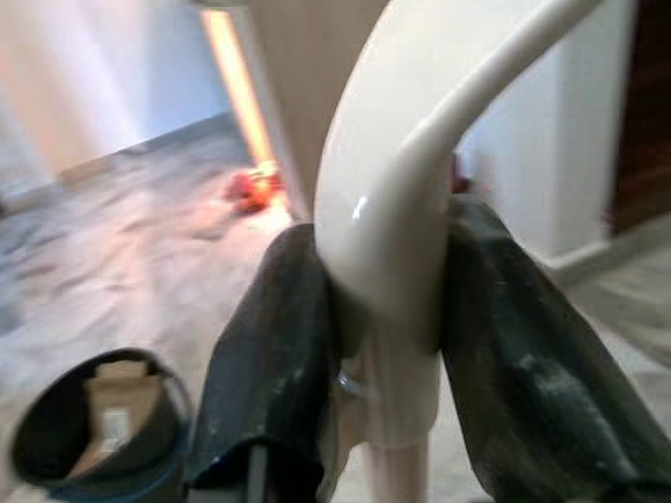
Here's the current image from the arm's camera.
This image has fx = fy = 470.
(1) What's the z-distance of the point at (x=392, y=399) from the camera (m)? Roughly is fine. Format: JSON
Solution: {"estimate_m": 0.09}
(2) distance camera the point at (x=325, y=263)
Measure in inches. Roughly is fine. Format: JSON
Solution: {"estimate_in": 3}
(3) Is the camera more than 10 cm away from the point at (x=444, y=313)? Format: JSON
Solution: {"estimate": false}
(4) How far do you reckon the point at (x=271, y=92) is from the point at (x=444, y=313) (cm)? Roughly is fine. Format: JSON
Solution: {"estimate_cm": 110}
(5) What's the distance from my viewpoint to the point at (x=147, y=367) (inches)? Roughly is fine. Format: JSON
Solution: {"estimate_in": 36}
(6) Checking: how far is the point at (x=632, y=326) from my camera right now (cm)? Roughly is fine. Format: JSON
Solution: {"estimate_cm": 99}
